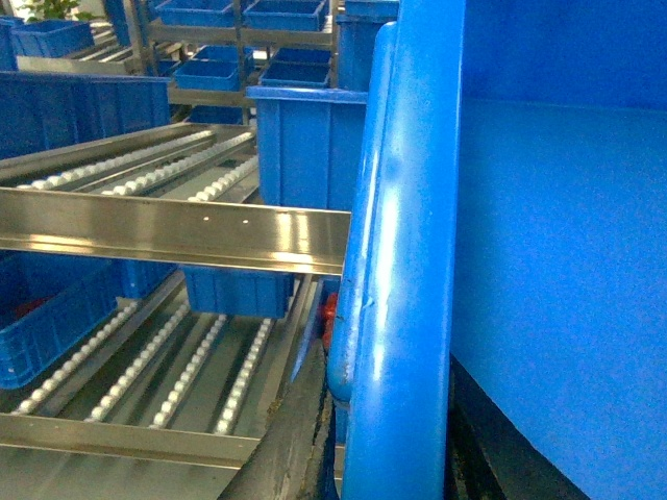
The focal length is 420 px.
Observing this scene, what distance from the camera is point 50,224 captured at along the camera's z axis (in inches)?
25.05

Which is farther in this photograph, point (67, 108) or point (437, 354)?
point (67, 108)

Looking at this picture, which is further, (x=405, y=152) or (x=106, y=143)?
(x=106, y=143)

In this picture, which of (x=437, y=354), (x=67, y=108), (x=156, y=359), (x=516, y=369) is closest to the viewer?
(x=437, y=354)

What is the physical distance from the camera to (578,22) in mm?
233

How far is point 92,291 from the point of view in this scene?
49.91 inches

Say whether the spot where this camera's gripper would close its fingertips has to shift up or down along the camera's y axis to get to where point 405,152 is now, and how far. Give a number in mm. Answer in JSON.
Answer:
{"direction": "up", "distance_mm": 44}

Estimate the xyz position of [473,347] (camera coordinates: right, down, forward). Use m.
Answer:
(0.067, 0.045, 0.219)

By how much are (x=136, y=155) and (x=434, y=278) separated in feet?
3.80

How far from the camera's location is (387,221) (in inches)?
3.15

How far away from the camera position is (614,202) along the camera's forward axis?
25.1 centimetres

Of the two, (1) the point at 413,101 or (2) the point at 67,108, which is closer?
(1) the point at 413,101

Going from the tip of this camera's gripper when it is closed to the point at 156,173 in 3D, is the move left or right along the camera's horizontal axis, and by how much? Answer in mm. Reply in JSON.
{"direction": "left", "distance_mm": 411}

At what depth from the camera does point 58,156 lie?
922mm

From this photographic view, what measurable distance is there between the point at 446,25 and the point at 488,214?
0.532 ft

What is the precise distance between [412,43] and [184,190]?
935 millimetres

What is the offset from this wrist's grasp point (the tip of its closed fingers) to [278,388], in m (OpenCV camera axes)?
(-0.182, 0.313, 1.006)

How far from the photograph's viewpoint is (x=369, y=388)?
0.07m

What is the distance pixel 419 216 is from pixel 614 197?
0.753 feet

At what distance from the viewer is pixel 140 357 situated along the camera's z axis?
1201 millimetres

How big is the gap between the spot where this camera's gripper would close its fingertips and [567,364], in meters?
0.17

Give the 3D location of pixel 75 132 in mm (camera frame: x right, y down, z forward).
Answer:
(-665, -317, 1033)

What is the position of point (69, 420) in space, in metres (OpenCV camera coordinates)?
(-0.625, 0.363, 0.950)

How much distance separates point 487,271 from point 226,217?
42.8cm

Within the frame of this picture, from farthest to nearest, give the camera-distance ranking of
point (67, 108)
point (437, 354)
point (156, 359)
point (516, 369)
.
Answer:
point (156, 359), point (67, 108), point (516, 369), point (437, 354)

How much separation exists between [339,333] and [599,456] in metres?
0.19

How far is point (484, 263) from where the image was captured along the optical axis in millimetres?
234
